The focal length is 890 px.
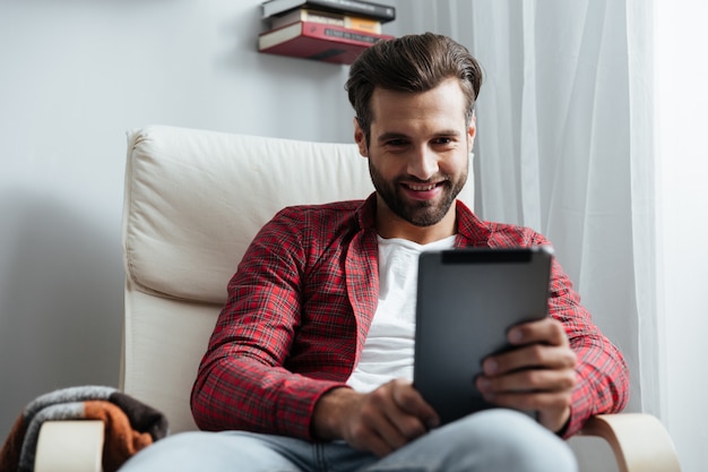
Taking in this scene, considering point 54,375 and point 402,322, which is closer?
point 402,322

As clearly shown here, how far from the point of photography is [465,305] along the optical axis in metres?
1.00

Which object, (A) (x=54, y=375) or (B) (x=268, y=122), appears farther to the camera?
(B) (x=268, y=122)

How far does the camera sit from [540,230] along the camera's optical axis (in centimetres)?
198

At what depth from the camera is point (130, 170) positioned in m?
1.75

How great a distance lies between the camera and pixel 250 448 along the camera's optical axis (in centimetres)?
114

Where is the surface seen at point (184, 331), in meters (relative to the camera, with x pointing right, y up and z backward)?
(-0.33, -0.18, -1.73)

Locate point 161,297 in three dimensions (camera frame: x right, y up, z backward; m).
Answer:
(-0.38, -0.12, -1.74)

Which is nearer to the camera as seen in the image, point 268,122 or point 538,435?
point 538,435

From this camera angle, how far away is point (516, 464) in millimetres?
858

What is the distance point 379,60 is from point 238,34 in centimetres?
68

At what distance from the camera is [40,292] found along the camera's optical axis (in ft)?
6.11

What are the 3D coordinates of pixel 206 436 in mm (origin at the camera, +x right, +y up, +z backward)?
(-184, -250, -1116)

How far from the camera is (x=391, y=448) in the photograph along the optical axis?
103cm

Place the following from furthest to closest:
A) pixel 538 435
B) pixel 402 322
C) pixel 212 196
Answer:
pixel 212 196 → pixel 402 322 → pixel 538 435

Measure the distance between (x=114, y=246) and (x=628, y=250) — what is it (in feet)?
3.54

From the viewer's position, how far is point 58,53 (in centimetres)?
189

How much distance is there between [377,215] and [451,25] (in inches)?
31.2

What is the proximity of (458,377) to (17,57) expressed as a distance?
1.27 m

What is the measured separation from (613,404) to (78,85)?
127cm

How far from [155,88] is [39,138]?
0.29 m

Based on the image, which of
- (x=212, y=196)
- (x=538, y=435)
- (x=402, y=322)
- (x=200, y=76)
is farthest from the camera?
(x=200, y=76)

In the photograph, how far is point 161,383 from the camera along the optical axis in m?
1.68
